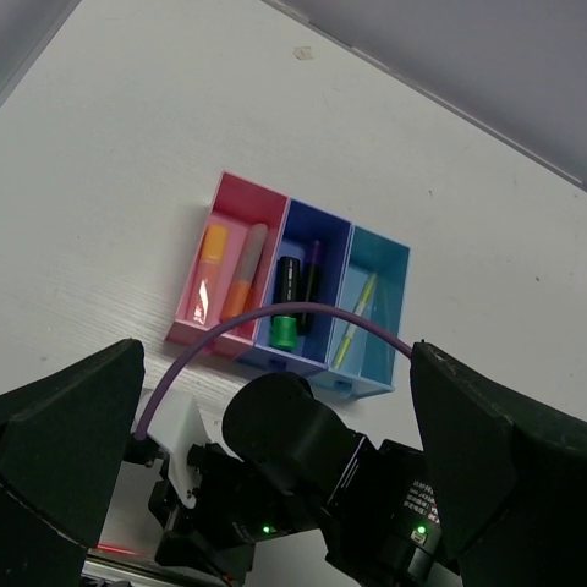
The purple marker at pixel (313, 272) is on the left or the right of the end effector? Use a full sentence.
Compared with the jaws, the purple marker at pixel (313, 272) is off to the right.

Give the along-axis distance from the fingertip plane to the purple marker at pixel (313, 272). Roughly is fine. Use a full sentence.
For the fingertips to be even with the purple marker at pixel (313, 272), the arm must advance 28 cm.

